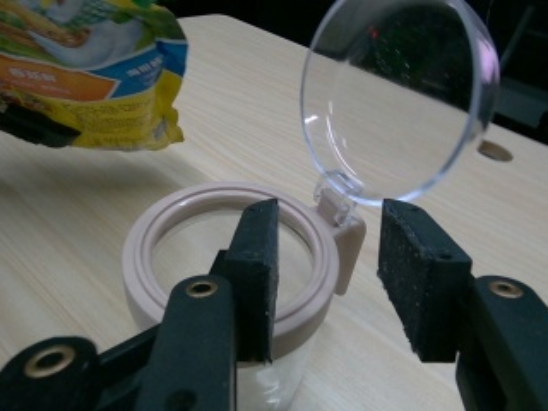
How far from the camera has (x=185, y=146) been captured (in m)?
0.354

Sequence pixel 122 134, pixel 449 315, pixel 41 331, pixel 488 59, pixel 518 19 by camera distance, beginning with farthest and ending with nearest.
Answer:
pixel 518 19
pixel 122 134
pixel 41 331
pixel 488 59
pixel 449 315

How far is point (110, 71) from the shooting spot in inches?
7.05

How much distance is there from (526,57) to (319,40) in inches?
68.05

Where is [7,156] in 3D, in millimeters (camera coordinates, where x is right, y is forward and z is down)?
(-212, 309, -39)

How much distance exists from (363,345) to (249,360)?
164 millimetres

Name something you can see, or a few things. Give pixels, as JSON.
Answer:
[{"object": "pale ring", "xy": [192, 206]}]

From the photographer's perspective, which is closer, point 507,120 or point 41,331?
point 41,331

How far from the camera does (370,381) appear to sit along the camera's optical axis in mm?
202

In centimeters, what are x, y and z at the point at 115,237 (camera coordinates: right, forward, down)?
(-10.7, 25.9, 2.1)

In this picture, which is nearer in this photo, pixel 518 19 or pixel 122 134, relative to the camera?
pixel 122 134

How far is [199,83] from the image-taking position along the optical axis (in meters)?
0.464

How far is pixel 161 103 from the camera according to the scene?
8.87 inches

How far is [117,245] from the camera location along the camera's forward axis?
0.253 meters

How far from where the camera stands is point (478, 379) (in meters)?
0.067

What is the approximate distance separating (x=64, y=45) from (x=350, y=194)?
13.6cm

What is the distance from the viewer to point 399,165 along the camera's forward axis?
14.3cm

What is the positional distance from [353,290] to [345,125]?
5.05 inches
